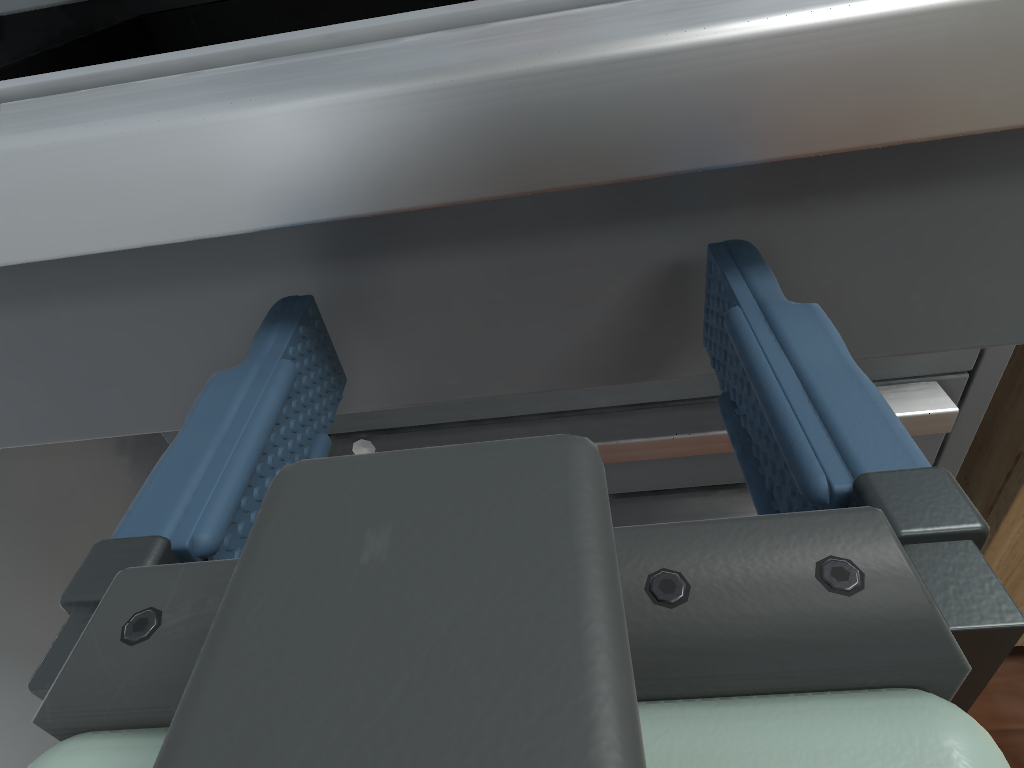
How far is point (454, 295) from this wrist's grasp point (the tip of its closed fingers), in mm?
21

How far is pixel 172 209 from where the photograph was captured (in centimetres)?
11.9

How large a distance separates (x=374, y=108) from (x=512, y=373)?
3.72 inches

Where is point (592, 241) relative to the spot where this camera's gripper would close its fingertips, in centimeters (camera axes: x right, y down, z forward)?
(2.1, -1.9, 0.2)

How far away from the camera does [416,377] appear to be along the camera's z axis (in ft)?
0.618

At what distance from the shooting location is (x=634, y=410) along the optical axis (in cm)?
50.5

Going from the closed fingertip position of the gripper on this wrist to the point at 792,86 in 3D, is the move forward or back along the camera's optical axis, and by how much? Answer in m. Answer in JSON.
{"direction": "back", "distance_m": 0.054}

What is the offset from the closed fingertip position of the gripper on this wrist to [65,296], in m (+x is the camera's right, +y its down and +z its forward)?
(-0.123, -0.007, 0.014)

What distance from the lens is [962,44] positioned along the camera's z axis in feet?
0.326

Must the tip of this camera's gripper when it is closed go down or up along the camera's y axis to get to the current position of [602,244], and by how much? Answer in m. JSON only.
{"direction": "up", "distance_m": 0.019}

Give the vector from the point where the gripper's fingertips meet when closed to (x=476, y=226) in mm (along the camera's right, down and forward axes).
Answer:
(-9, -23, 0)

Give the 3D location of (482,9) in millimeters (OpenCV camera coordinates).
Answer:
(-6, -77, 128)

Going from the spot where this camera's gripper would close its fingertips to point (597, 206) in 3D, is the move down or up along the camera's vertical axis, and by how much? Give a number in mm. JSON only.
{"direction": "up", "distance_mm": 27}

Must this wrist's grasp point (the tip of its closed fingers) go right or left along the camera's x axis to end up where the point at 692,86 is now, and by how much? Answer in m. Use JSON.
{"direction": "right", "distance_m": 0.030}

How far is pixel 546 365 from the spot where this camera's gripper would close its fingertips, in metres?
0.031

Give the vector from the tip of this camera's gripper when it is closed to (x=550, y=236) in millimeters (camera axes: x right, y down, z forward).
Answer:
(10, -21, 1)

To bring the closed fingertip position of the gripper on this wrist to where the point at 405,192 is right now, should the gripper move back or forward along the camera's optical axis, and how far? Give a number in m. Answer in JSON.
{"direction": "back", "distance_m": 0.041}

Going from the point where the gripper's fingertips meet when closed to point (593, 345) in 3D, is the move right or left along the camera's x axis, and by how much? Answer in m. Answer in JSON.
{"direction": "right", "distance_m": 0.024}

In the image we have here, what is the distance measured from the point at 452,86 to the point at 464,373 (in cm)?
9.5

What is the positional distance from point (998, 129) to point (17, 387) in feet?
0.843
